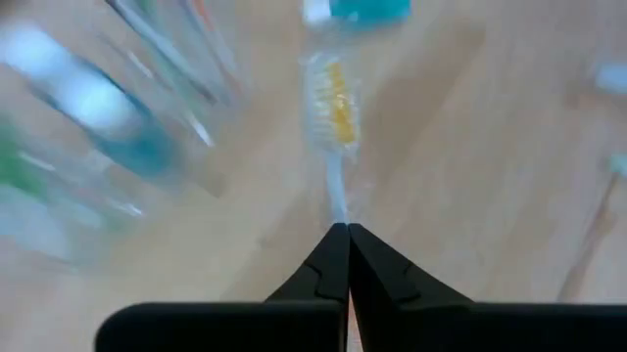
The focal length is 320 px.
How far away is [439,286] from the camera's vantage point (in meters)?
0.064

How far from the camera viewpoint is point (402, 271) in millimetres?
70

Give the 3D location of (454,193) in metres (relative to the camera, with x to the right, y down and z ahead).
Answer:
(0.100, 0.010, 0.230)

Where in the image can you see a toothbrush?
(333, 117)

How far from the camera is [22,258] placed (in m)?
0.205

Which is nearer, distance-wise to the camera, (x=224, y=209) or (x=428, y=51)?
(x=224, y=209)

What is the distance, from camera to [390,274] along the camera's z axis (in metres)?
0.069

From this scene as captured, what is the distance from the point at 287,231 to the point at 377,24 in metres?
0.187

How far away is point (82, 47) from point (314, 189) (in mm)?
217

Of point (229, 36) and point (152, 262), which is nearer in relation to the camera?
point (152, 262)

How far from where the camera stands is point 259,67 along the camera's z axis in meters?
0.251

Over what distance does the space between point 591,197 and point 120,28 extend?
1.277ft

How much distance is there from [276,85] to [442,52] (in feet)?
0.460

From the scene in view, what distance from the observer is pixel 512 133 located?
0.245 m

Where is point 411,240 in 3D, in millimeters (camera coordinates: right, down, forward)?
(66, 42, 220)

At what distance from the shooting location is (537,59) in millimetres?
265

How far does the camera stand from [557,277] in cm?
21.7

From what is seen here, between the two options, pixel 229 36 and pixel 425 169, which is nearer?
pixel 425 169
